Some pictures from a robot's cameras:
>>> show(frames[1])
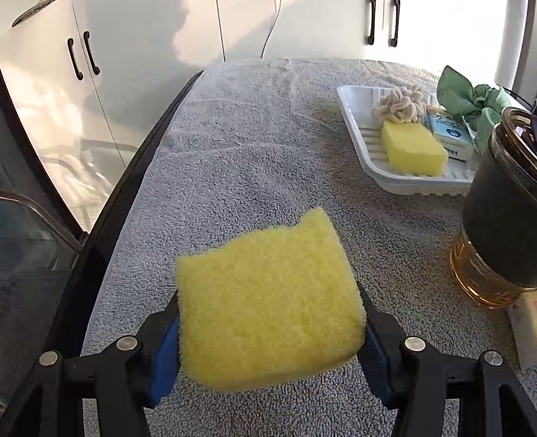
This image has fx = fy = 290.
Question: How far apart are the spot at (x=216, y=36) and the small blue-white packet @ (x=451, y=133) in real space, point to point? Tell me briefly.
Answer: ~0.554 metres

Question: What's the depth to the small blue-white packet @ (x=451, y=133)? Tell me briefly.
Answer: 0.249 metres from the camera.

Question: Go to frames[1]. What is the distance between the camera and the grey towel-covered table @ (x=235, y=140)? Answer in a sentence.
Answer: Its depth is about 0.302 metres.

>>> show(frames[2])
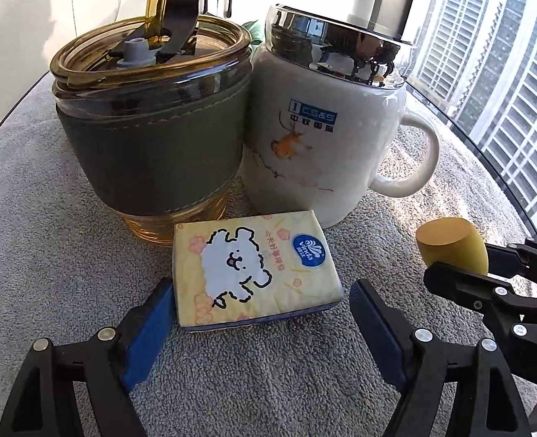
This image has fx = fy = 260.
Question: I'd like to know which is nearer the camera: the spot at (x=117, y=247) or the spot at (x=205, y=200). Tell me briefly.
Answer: Should be the spot at (x=205, y=200).

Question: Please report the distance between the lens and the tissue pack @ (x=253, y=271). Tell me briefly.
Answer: Roughly 0.112 metres.

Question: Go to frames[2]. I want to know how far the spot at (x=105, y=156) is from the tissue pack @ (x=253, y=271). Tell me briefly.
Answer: Approximately 0.078 metres.

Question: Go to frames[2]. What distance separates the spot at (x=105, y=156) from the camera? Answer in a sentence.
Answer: It's roughly 0.077 metres from the lens.

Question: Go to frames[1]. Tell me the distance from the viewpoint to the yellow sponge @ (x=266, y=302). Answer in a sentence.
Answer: I'd estimate 0.095 metres.

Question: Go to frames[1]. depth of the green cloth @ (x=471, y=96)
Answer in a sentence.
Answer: I'd say 0.243 metres.

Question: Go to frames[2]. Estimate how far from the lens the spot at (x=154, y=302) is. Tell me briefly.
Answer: 0.089 metres, roughly.

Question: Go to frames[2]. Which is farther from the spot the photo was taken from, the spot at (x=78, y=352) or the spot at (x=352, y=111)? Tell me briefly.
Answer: Looks like the spot at (x=352, y=111).

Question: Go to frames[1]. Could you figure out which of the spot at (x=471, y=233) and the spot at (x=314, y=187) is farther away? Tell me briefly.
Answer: Looks like the spot at (x=314, y=187).

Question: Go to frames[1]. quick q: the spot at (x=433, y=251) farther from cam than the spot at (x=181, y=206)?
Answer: no

